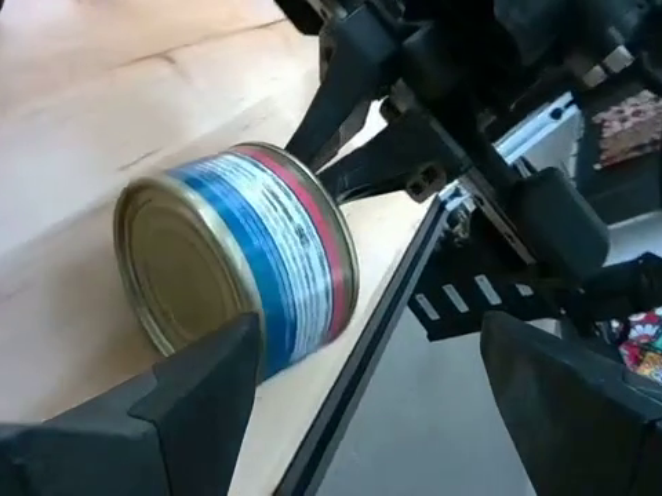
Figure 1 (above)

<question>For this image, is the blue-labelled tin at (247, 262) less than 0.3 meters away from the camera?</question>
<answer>Yes</answer>
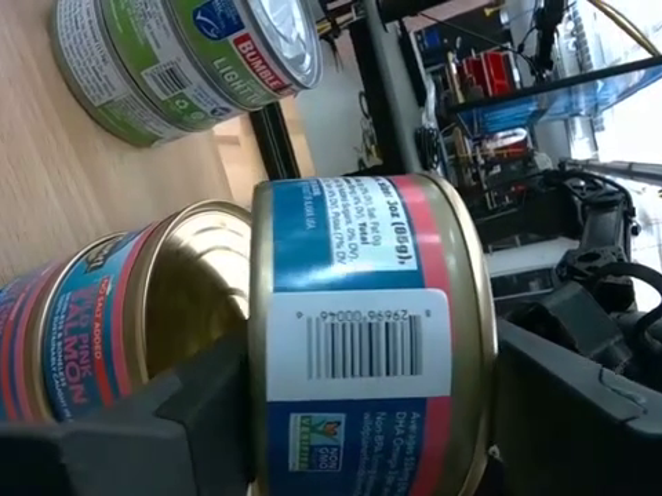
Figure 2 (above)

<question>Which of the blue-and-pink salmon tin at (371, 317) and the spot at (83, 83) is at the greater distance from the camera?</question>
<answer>The spot at (83, 83)</answer>
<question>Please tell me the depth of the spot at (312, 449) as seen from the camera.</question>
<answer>0.080 meters</answer>
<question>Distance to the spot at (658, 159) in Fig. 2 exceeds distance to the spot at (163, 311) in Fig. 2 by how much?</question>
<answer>3.554 meters</answer>
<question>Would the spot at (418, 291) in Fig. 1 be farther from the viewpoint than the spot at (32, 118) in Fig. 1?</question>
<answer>Yes</answer>
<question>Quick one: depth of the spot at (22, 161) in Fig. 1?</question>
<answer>0.160 meters</answer>
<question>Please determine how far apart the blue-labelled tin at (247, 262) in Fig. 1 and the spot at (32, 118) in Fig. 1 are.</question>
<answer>0.116 meters</answer>
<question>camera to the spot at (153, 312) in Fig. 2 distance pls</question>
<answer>0.111 meters</answer>
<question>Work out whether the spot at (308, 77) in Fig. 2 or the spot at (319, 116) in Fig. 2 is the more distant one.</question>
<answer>The spot at (319, 116) in Fig. 2</answer>
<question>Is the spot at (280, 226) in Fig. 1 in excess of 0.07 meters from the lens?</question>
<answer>Yes</answer>
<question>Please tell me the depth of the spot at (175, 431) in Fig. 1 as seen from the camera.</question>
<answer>0.062 meters</answer>
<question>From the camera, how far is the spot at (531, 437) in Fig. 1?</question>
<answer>0.084 meters</answer>
